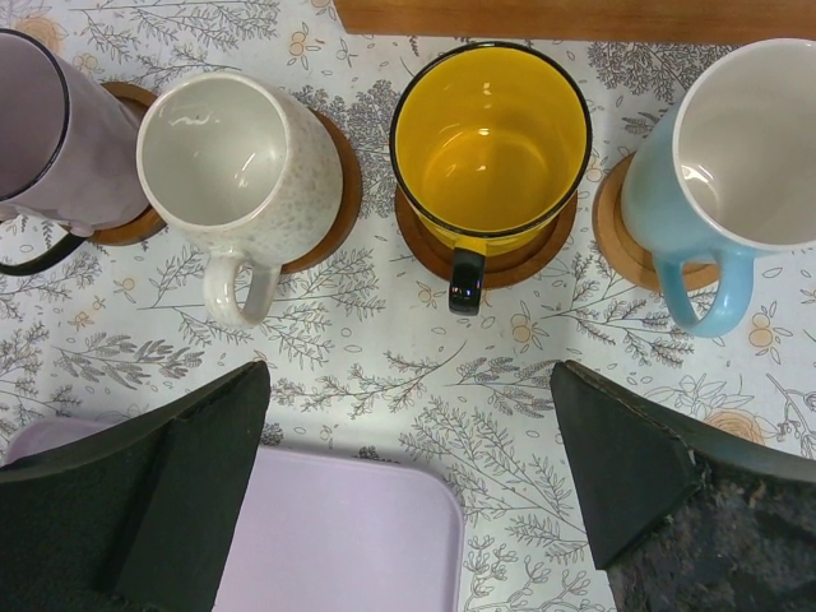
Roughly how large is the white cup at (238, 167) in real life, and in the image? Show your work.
Real span ~ 10.2 cm
Opposite edges: (188, 78), (292, 262)
Span in pixels = sqrt((292 - 188)**2 + (262 - 78)**2) = 211 px
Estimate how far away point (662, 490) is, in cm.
8.4
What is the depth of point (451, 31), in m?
0.313
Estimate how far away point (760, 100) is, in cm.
22.2
